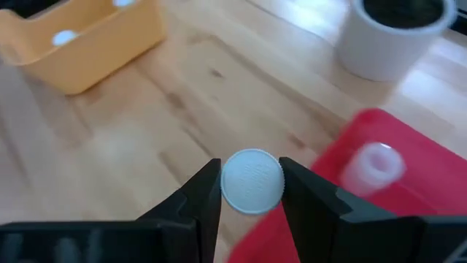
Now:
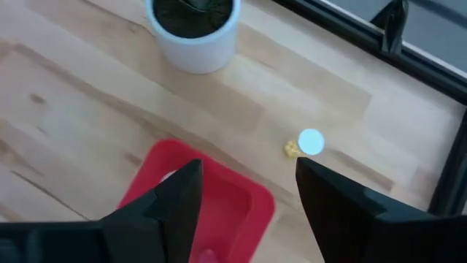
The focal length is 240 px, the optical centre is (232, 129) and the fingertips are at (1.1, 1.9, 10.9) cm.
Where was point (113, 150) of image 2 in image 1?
[277, 129]
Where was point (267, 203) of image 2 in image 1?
out of view
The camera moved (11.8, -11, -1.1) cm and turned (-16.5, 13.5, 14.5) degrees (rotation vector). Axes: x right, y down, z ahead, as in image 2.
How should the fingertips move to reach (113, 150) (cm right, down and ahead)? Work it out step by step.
Match in image 1: (277, 129)
Lens distortion: small
With the camera's turn undone = (277, 129) rotated by (16.5, -13.5, -14.5) degrees = (210, 54)
Parallax in x = 210 - 113 = 97 px
Pixels from centre = 210 - 232 = -22 px
Depth = (focal length × move right - pixels from centre × move ahead) / parallax = (240 × 11.8 - (-22) × (-1.1)) / 97 = (2832 - 24.2) / 97 = 2807.8 / 97 = 28.9 cm
Right of the camera = (x - centre x) × depth / focal length = (113 - 232) × 28.9 / 240 = -14.3 cm
Down from the camera = (y - centre y) × depth / focal length = (150 - 129) × 28.9 / 240 = 2.5 cm
From the fingertips = (right, down, depth) - fingertips = (-14.3, 2.5, 28.9) - (1.1, 1.9, 10.9) = (-15.4, 0.6, 18.0) cm
Would the fingertips close on that exact spot? no
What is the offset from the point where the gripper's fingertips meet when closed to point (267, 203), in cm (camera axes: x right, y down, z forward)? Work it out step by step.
Match in image 1: out of view, so can't triangulate
Depth ≈ 21.5 cm
Right of the camera = (x - centre x) × depth / focal length = (267 - 232) × 21.5 / 240 = 3.1 cm
Down from the camera = (y - centre y) × depth / focal length = (203 - 129) × 21.5 / 240 = 6.6 cm
From the fingertips = (right, down, depth) - fingertips = (3.1, 6.6, 21.5) - (1.1, 1.9, 10.9) = (2.0, 4.7, 10.6) cm
Would the fingertips close on that exact spot? no
